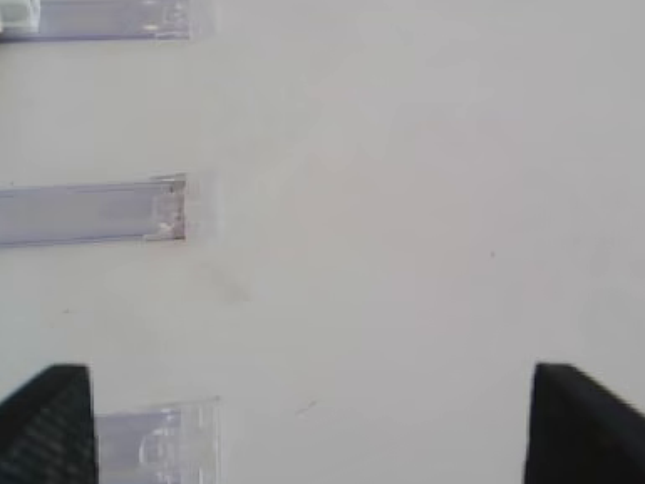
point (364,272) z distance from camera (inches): 15
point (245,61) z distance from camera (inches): 18
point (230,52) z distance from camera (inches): 19
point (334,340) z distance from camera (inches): 14
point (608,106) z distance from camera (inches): 18
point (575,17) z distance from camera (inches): 20
